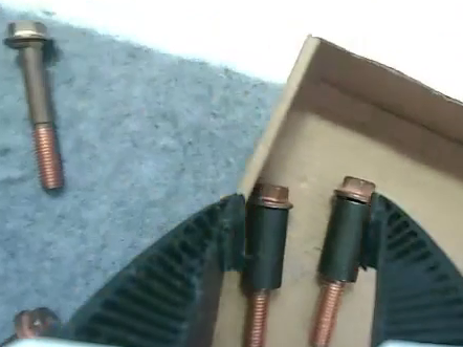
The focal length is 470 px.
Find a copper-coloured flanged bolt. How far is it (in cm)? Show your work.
Location: (26, 36)
Opposite edges: (22, 21), (62, 176)
Apparent size = √((62 - 22)² + (176 - 21)²) = 160 px
Real size ≈ 6.9 cm
Depth = focal length × real size / apparent size = 470 × 6.9 / 160 = 20.3 cm
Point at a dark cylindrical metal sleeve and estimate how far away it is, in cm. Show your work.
Location: (338, 262)
Opposite edges: (335, 280), (353, 201)
Apparent size = √((353 - 335)² + (280 - 201)²) = 81 px
Real size ≈ 3.4 cm
Depth = focal length × real size / apparent size = 470 × 3.4 / 81 = 19.7 cm
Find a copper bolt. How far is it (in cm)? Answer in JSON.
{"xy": [31, 324], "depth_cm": 19.0}
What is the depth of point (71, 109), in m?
0.216
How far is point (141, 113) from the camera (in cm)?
21.9
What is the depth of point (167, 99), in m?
0.221
